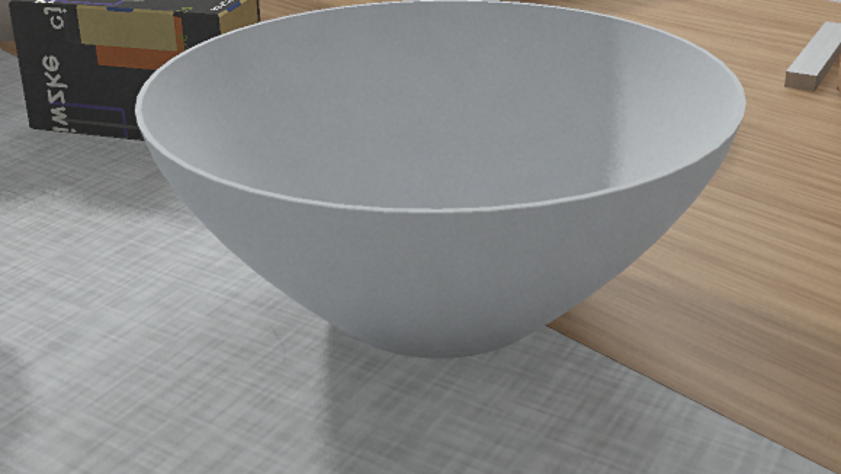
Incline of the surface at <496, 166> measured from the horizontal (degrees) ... 48
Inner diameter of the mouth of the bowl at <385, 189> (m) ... 0.132
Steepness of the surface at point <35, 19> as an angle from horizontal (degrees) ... 90
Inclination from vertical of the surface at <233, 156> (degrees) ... 36
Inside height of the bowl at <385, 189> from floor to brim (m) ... 0.051
